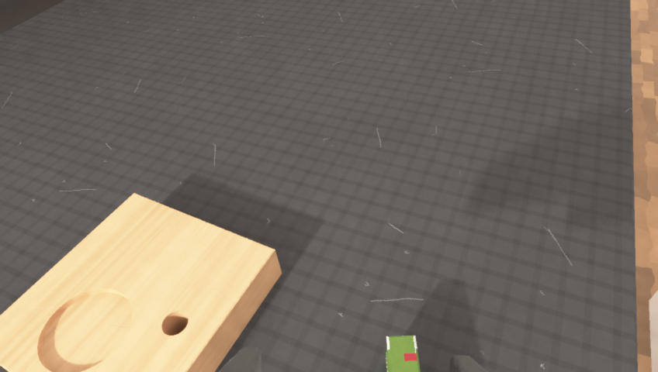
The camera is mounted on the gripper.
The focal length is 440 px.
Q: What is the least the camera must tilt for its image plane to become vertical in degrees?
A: 45
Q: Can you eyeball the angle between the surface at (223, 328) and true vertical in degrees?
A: 0
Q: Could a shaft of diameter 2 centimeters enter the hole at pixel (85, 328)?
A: Yes.
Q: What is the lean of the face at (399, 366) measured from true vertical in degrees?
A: 90
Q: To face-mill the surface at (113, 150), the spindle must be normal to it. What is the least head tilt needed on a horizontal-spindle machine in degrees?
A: 90
